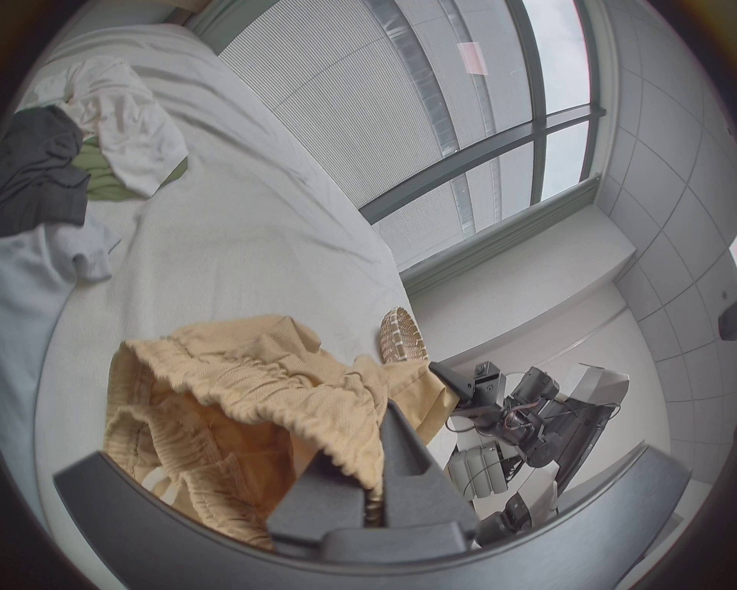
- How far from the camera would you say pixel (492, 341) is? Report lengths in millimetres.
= 1738
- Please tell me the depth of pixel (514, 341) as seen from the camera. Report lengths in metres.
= 2.010
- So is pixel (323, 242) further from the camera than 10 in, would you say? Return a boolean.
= true
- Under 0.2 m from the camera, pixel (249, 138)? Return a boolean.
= false
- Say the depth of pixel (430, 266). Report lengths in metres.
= 1.807
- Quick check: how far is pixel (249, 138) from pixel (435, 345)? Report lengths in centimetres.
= 200.7
